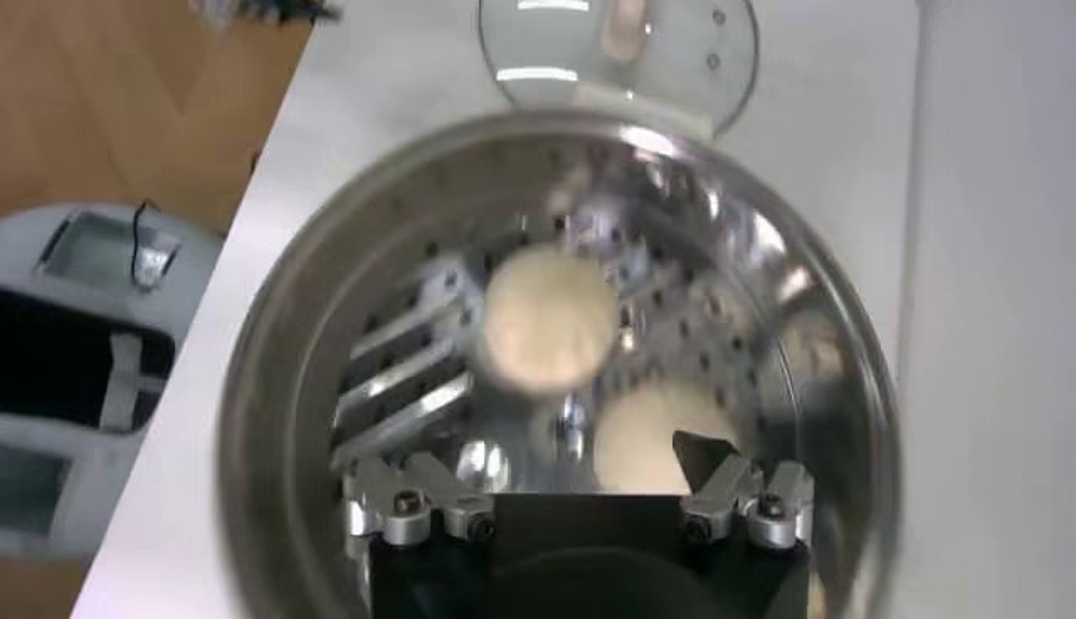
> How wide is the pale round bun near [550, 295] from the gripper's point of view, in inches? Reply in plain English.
The breadth of the pale round bun near [550, 295] is about 2.7 in.
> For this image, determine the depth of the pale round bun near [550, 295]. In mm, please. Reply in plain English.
The distance between the lens and the pale round bun near [550, 295] is 273 mm.
